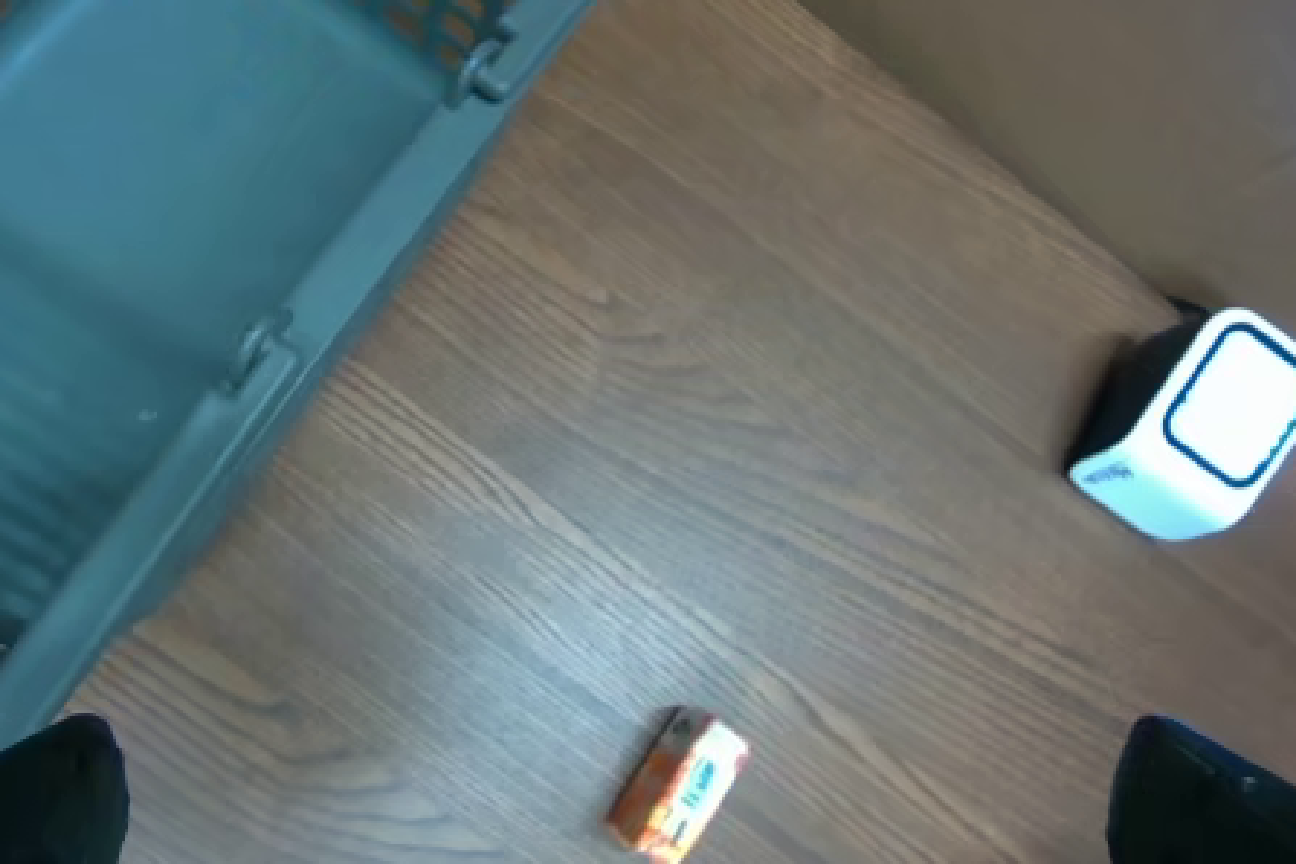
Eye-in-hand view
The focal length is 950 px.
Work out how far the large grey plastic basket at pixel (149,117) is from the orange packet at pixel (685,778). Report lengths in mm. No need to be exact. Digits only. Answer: 444
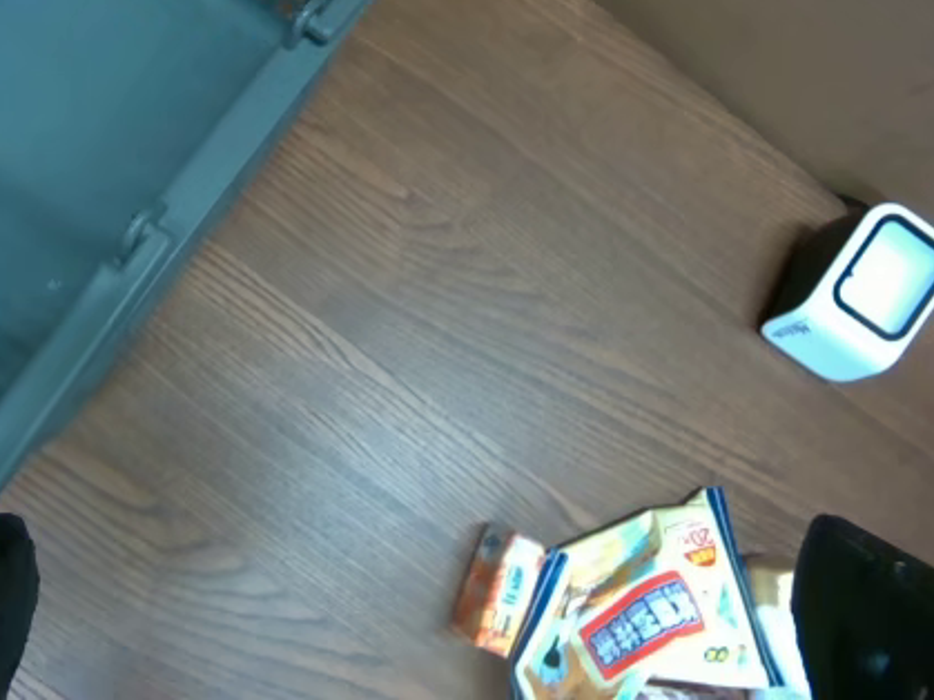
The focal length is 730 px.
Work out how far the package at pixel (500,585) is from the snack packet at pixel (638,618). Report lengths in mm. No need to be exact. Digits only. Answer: 102
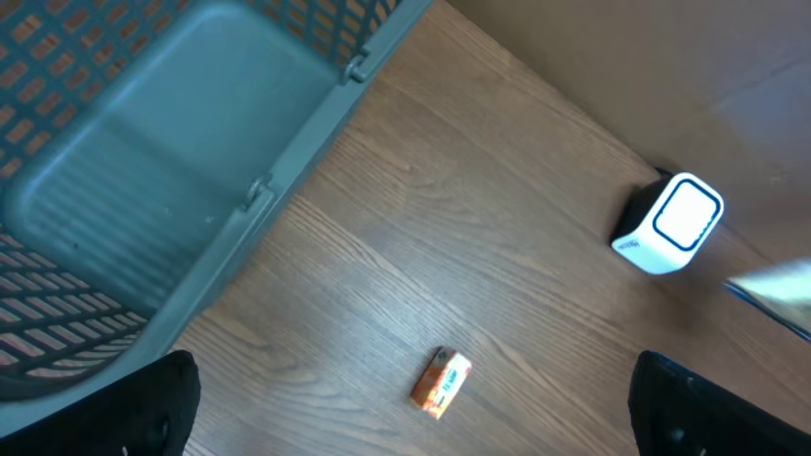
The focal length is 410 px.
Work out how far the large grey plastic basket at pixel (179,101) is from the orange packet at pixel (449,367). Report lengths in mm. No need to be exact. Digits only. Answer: 447
